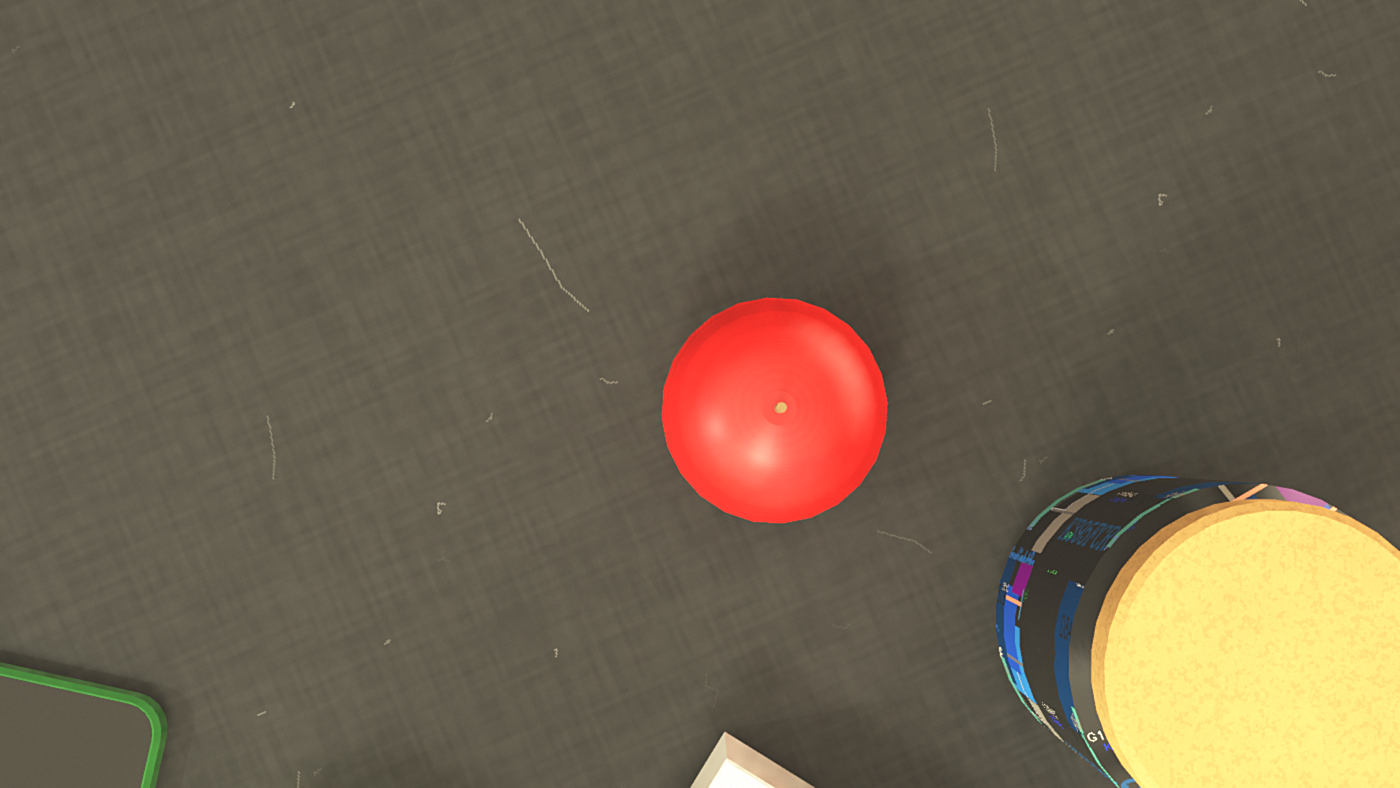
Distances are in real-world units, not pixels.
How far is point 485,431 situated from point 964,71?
173 millimetres

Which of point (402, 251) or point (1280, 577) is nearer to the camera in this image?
point (1280, 577)

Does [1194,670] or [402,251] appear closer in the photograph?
[1194,670]

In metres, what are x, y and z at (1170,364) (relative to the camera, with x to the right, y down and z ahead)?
(0.135, -0.008, 0.430)

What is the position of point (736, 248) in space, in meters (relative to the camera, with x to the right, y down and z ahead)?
(0.011, -0.042, 0.431)

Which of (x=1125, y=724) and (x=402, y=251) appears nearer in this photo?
(x=1125, y=724)

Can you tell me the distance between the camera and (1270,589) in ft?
1.046

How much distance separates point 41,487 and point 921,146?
0.271m

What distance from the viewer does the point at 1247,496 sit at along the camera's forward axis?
33.7 cm

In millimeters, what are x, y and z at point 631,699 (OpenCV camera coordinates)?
(-20, 87, 427)

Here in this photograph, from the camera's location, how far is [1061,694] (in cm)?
34.9

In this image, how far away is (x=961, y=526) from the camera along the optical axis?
1.406ft

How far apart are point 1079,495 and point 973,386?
44 millimetres

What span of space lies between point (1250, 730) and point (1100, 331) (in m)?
0.144

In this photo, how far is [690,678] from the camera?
1.402ft

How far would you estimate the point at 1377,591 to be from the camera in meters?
0.319

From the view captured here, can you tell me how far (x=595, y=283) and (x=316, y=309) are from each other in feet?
0.265

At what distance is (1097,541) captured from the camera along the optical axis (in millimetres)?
351

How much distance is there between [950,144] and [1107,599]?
15.7cm

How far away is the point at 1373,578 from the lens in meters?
0.319

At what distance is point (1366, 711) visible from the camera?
318 mm
